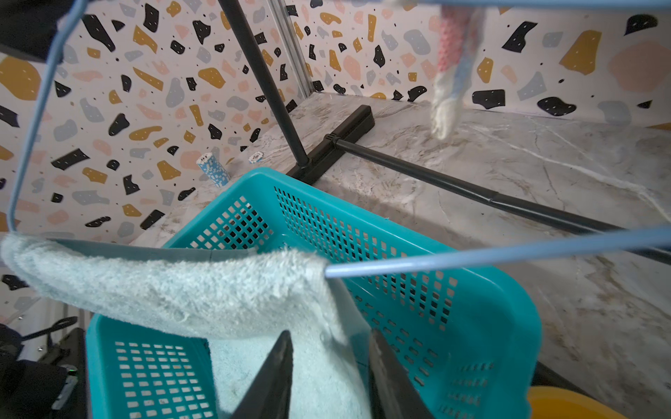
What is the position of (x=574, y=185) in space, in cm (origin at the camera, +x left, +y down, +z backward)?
(-30.5, -2.7, -29.4)

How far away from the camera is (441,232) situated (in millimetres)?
310

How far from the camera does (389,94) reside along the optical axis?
60.0cm

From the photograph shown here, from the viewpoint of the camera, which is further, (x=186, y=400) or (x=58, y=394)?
(x=58, y=394)

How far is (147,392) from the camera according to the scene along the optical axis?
0.220m

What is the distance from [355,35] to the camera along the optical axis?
55.8 cm

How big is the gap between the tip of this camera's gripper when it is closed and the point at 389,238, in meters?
0.131

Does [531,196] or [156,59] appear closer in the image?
[531,196]

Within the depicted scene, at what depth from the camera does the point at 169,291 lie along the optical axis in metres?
0.119

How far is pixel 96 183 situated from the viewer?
1.715 feet

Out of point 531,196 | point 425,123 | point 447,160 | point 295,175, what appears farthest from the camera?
point 425,123

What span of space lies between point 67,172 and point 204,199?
26.4 cm

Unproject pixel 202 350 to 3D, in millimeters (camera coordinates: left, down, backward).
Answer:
(167, 173, -306)

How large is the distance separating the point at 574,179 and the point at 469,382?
0.949ft

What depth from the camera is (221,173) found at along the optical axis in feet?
1.802

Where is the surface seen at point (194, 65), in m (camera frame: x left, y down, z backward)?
(0.333, -0.325, -0.574)

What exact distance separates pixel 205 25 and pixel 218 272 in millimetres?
677

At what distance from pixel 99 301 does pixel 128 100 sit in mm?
541

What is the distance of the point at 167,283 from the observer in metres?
0.118

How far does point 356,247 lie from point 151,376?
242 mm

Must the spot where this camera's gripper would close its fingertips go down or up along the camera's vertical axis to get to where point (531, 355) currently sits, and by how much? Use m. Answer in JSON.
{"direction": "down", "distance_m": 0.026}

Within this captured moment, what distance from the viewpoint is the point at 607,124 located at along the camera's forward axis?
1.098 ft

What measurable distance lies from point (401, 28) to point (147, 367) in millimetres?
643

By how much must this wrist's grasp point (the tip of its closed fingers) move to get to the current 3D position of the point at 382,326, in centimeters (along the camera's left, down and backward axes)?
(-5.6, 7.1, -16.4)

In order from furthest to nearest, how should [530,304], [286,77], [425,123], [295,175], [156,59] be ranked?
[286,77], [156,59], [425,123], [295,175], [530,304]

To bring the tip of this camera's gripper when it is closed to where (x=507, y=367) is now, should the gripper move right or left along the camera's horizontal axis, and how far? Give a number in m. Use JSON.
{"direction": "right", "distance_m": 0.098}
